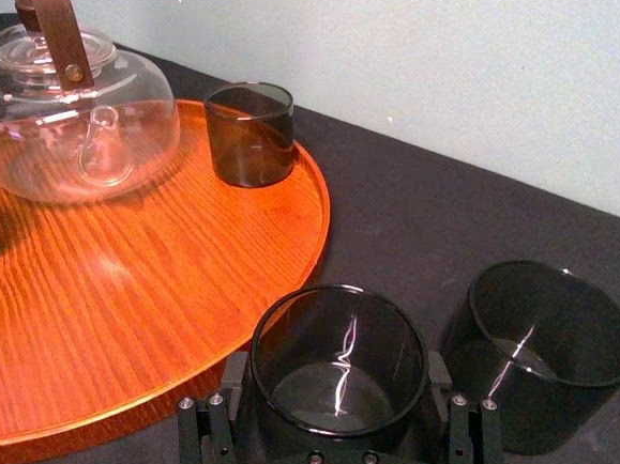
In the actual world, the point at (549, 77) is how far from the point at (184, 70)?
41.6 cm

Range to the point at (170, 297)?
24.1 cm

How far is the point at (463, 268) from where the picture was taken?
26.8 cm

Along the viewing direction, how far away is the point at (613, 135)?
30.3 cm

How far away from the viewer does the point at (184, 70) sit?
53.7 cm

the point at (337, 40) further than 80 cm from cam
No

